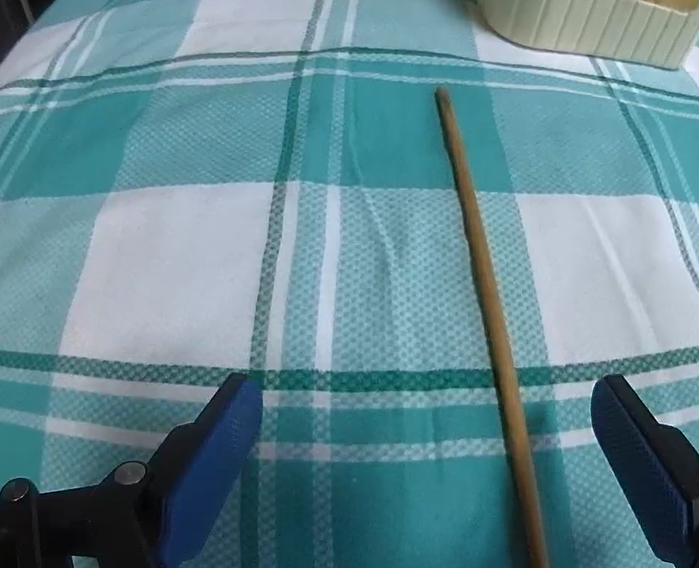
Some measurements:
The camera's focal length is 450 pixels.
From the camera, the surface at (646,53) is more distant than the surface at (102,200) by 4.5 cm.
The z-distance from the camera to the surface at (627,444) is 8.3 cm.
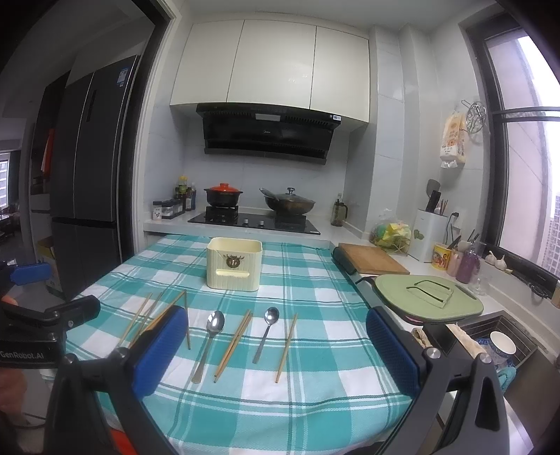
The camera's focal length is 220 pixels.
From the camera, the surface at (356,242) is more distant than the surface at (433,338) by 81.0 cm.
The z-distance from the camera to the surface at (388,247) is 102.4 cm.
